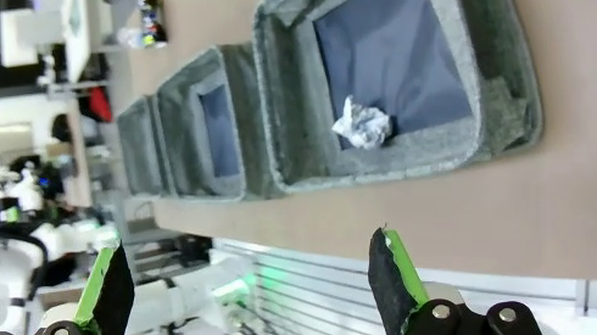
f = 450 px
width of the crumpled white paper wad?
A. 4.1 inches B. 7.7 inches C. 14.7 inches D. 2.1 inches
D
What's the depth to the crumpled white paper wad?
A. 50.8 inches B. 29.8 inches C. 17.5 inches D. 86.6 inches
C
